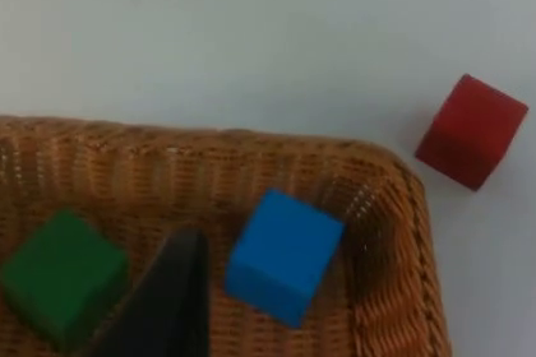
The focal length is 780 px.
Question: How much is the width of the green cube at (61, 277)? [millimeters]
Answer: 62 mm.

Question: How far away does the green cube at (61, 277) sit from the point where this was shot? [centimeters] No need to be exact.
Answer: 40 cm.

